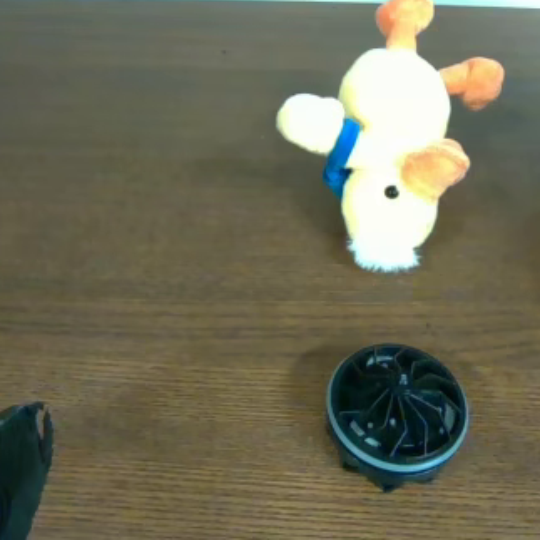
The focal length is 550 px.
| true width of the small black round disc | 51 mm |
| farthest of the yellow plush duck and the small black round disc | The yellow plush duck |
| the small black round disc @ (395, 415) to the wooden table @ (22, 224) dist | 228 mm |
